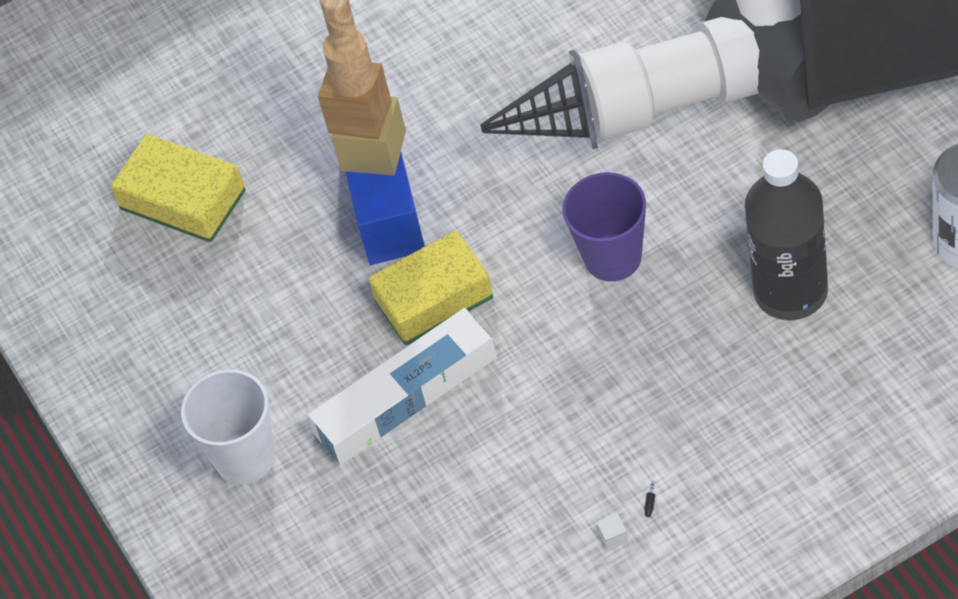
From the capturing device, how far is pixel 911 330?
2609 mm

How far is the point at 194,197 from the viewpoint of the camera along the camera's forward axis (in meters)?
2.754

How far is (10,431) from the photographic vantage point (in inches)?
136.26

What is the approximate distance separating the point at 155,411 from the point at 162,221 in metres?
0.210

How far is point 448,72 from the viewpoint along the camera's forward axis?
2.847 m

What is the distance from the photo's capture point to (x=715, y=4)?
268.2 centimetres

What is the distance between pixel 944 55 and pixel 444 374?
1.784 feet

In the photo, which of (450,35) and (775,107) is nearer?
(775,107)

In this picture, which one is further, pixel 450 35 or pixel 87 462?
pixel 450 35

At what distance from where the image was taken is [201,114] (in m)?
2.860

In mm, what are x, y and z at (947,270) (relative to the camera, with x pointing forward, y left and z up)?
(2640, -429, 26)

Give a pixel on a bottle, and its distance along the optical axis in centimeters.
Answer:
[786,239], 252.6 centimeters

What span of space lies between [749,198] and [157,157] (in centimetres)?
60.5

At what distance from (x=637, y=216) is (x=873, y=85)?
24.9 cm

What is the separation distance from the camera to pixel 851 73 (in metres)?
2.640

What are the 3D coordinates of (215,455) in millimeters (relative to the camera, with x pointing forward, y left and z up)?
(2561, 235, -139)

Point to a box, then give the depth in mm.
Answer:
(402, 385), 2608 mm

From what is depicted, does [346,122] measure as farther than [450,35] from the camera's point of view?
No

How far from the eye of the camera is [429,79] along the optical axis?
284.5 centimetres
